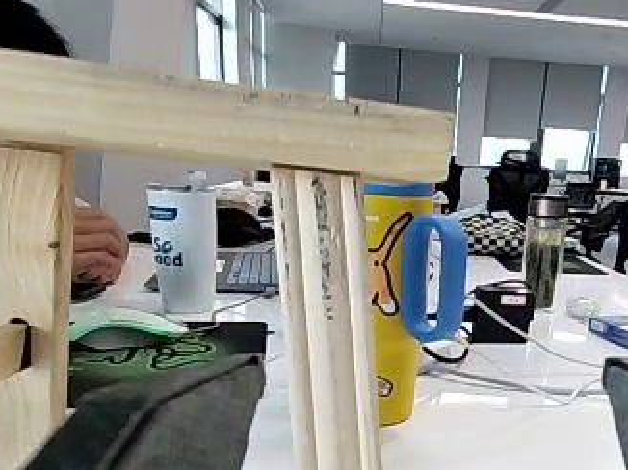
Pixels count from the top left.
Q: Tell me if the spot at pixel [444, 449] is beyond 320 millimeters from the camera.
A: Yes.
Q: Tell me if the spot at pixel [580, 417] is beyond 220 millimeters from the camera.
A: Yes.
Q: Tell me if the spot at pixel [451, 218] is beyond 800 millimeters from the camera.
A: No.
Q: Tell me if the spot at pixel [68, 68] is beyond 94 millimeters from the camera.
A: Yes.
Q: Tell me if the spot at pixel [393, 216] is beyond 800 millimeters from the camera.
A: No.
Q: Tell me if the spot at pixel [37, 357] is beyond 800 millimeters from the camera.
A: No.
